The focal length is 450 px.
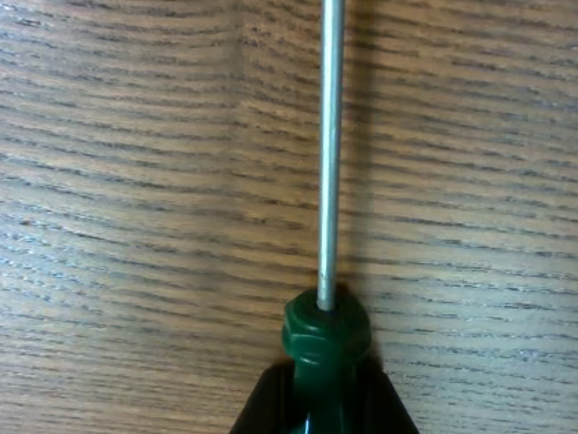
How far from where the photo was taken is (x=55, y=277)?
0.087 metres

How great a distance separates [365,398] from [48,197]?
0.210 ft

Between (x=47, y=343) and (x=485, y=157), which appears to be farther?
(x=47, y=343)

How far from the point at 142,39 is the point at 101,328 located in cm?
5.7

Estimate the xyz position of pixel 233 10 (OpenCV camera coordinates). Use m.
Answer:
(-0.008, -0.029, 0.064)

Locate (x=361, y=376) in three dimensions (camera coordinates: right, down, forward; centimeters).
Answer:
(1.3, 3.0, 8.1)

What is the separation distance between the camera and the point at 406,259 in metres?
0.080

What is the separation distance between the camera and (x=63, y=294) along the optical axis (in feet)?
0.292

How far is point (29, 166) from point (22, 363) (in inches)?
1.83

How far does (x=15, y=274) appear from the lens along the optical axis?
0.288 feet

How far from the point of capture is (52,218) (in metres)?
0.081

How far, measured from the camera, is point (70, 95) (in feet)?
0.234

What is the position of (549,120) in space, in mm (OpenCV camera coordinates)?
(41, -15, 67)

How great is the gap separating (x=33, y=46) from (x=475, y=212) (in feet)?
0.242

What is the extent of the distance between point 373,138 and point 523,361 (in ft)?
0.194

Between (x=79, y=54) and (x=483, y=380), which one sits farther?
(x=483, y=380)

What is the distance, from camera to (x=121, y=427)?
0.348 ft

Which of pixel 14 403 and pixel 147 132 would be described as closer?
pixel 147 132

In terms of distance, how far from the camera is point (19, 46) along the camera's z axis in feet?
0.225

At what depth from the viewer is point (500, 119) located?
0.068 metres

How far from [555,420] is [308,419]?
0.067 metres
